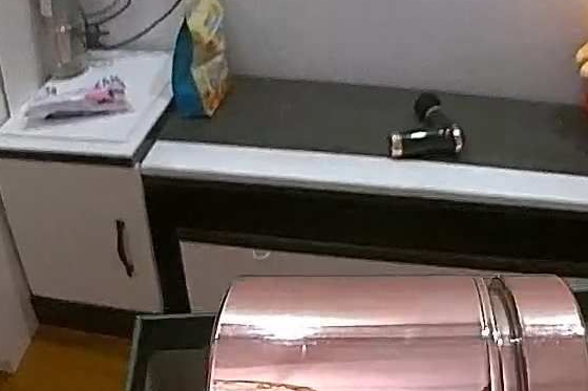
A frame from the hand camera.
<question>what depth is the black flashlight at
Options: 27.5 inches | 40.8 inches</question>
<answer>40.8 inches</answer>
